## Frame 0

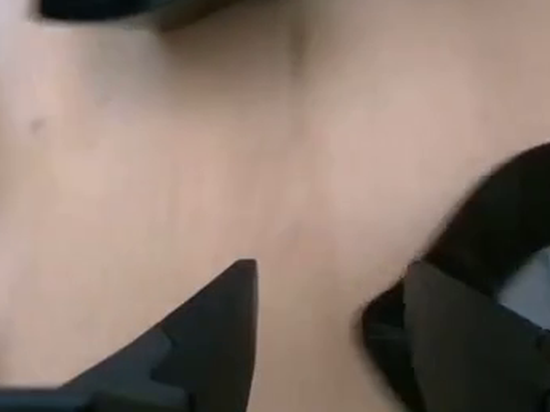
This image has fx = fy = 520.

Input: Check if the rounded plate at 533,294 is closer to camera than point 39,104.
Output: yep
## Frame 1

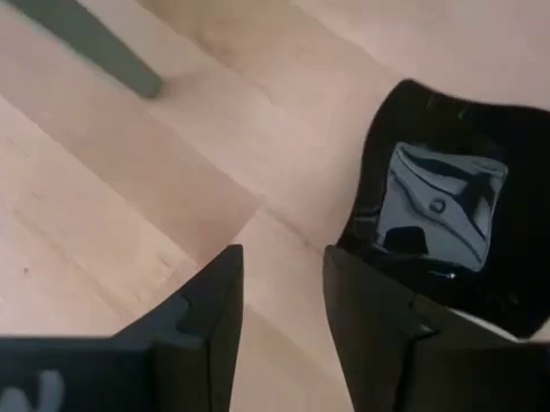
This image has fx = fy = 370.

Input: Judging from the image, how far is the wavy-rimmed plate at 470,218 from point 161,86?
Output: 17.2 centimeters
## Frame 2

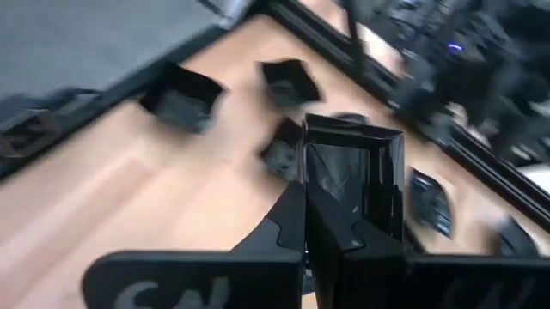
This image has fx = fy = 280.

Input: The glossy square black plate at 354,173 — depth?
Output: 12.6 centimeters
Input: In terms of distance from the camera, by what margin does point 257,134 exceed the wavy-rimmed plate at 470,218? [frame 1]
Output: 2.7 centimeters
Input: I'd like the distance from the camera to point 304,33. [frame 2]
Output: 52.3 centimeters
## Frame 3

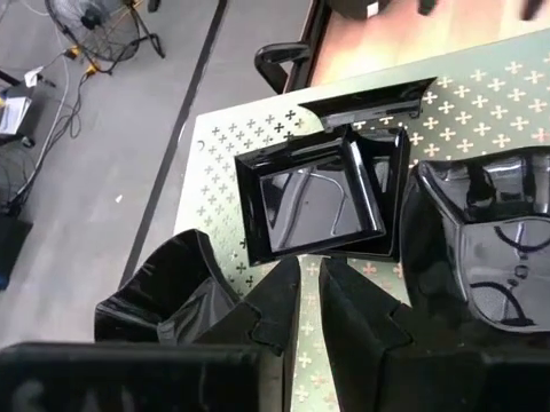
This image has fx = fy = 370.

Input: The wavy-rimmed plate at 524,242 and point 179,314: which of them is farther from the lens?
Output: point 179,314
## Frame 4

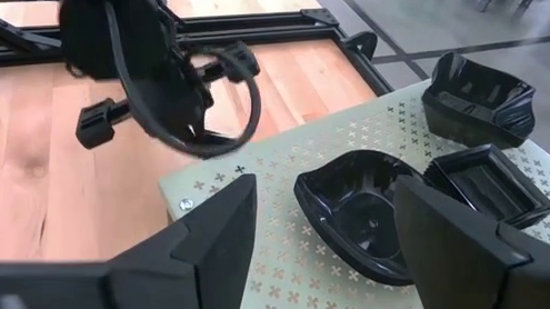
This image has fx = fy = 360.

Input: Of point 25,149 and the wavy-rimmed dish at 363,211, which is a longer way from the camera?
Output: point 25,149
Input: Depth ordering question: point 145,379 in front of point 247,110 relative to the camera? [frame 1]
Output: yep
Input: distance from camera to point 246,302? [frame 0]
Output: 8.6 centimeters
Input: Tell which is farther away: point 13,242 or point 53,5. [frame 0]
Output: point 13,242
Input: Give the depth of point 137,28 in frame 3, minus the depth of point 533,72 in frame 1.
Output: 208.0 centimeters
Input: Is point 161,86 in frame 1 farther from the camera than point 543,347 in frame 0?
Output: yep
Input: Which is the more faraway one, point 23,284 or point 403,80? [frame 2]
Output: point 403,80
